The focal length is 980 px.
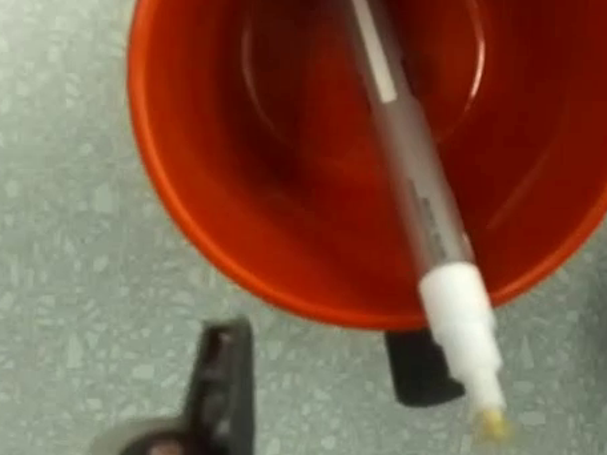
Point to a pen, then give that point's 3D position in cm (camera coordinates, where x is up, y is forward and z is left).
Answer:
(461, 313), at (-1.4, 16.4, -2.7)

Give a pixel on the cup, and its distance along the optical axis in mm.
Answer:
[562, 53], 193 mm

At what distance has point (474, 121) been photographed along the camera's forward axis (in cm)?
23.4

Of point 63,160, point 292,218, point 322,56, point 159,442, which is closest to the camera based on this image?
point 159,442

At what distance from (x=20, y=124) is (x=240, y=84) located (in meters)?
0.064

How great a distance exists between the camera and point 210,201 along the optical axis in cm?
18.1

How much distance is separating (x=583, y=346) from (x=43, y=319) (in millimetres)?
149

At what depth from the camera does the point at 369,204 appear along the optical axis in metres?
0.232

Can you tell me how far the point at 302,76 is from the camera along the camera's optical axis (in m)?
0.236

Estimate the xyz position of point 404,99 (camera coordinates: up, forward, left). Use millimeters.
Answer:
(25, 192, -20)

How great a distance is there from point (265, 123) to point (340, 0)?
0.040 meters

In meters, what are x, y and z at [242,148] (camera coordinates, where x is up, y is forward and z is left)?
(0.018, 0.218, 0.014)

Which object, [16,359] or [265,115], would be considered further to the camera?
[16,359]

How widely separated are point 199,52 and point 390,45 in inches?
1.53

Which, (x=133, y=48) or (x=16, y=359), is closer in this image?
(x=133, y=48)

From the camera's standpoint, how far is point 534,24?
204mm

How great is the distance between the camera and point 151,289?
266mm

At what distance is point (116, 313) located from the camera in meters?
0.268

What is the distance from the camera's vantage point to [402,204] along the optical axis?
0.180 m
